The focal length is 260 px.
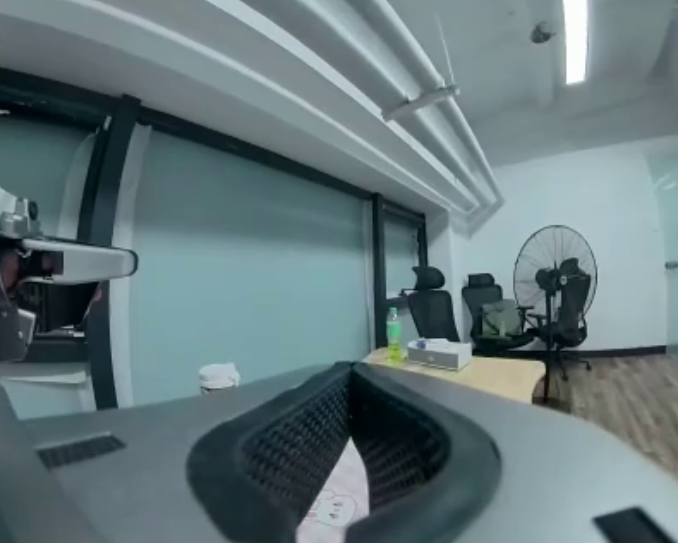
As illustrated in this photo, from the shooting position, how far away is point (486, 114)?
2460mm

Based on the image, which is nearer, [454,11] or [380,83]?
[380,83]

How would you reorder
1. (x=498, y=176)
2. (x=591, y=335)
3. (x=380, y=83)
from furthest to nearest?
(x=498, y=176), (x=591, y=335), (x=380, y=83)

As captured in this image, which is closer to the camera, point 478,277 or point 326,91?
point 326,91

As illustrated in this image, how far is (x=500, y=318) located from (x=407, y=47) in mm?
2326

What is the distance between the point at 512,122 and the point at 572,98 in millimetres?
790

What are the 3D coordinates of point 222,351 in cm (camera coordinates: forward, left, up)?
(111.8, 51.7, -36.2)

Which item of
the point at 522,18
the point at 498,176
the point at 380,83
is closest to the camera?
the point at 380,83

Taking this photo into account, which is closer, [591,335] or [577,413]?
[577,413]

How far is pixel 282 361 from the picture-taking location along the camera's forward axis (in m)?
1.346

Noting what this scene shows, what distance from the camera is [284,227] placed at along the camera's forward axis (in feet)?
4.423

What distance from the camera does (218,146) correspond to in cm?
103.5

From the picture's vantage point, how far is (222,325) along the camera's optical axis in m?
1.119

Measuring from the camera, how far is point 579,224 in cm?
203.8

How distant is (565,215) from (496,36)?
6.320ft

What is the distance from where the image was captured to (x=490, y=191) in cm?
241.2

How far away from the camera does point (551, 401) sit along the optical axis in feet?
5.205

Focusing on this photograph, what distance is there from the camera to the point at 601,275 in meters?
1.919

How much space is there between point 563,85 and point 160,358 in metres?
3.957

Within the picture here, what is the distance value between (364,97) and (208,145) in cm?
78.9

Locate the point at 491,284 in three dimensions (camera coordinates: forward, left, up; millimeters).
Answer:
(2502, -1608, -176)

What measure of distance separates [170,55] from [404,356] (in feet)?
4.833

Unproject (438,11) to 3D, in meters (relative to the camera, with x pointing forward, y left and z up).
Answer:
(1.279, -0.725, 1.938)
